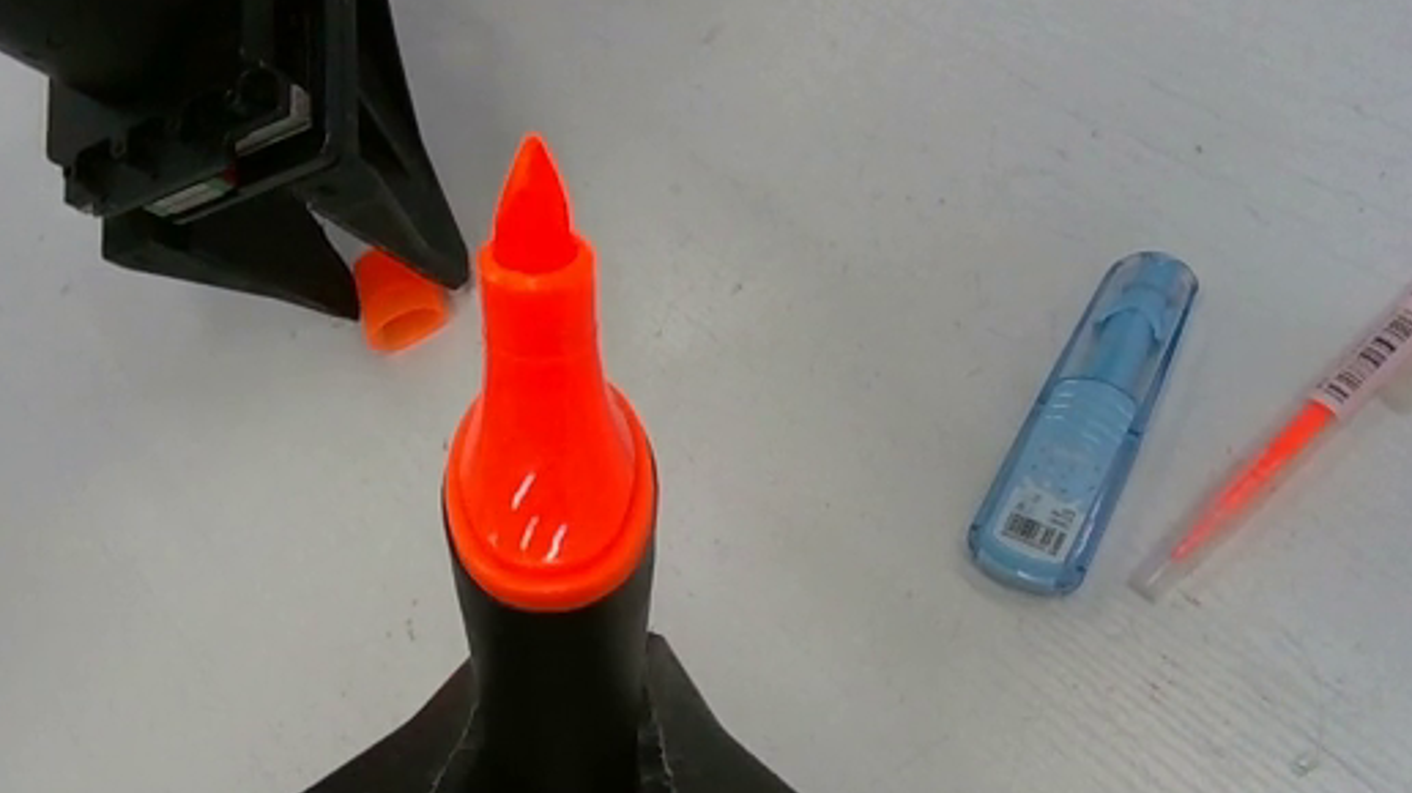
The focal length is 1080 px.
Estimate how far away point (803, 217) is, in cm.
30.0
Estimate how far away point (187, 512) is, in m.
0.363
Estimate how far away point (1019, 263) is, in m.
0.272
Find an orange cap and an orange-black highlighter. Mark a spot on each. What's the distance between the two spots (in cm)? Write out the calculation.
Orange cap: at (400, 307), depth: about 32.9 cm
Orange-black highlighter: at (548, 499), depth: about 7.8 cm
Gap across the image: about 9.4 cm
Depth gap = 32.9 - 7.8 = 25.1 cm
Total distance = sqrt(gap across the image^2 + depth gap^2) = sqrt(9.4^2 + 25.1^2) = 26.8 cm
